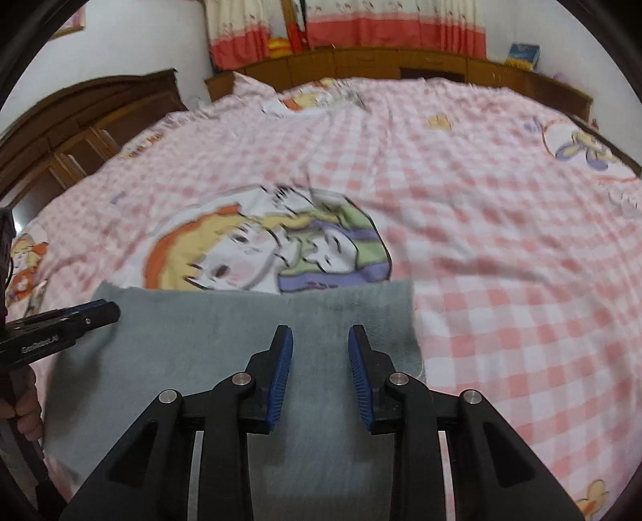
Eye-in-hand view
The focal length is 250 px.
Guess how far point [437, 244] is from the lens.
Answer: About 19.0 centimeters.
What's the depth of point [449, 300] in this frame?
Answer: About 16.1 centimeters.
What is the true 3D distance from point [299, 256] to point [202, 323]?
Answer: About 9.4 centimeters.
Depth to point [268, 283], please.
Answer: About 19.0 centimeters.
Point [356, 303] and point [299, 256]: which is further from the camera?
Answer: Point [299, 256].
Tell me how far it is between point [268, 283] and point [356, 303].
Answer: About 8.1 centimeters.
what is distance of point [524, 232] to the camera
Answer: About 18.6 centimeters.
